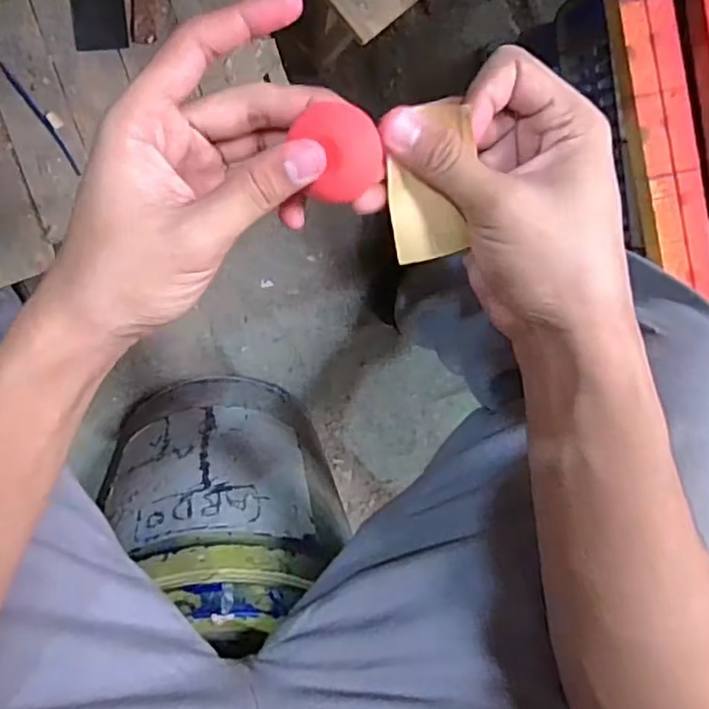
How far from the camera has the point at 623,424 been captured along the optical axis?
0.884ft

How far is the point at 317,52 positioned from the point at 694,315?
1.849 feet

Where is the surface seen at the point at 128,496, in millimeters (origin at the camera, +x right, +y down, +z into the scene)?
(-210, 126, 586)

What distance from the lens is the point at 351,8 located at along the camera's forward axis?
462 mm

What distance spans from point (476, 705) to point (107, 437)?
588 millimetres

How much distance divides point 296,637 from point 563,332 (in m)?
0.266

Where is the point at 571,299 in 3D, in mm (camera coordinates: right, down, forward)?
(80, -23, 245)

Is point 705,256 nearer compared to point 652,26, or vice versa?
point 652,26

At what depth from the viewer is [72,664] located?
0.340m

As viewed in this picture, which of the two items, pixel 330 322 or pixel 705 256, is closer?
pixel 705 256

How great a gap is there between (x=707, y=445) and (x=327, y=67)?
2.005ft

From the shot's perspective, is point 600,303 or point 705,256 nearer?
point 600,303

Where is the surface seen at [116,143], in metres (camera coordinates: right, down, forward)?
(-0.085, -0.076, 0.210)

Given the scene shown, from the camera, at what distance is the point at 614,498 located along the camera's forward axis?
0.283 metres

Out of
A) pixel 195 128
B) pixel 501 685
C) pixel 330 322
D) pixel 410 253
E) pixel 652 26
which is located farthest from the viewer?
pixel 330 322

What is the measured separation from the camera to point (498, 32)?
2.608 feet

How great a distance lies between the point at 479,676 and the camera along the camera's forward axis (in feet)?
1.233

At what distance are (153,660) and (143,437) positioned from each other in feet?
1.153

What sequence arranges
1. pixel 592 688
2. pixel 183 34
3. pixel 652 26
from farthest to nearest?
1. pixel 652 26
2. pixel 592 688
3. pixel 183 34

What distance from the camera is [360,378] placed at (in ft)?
2.838

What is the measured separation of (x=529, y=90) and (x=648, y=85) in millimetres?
238

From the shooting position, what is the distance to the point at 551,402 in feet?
0.923

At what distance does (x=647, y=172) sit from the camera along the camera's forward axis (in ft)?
1.456
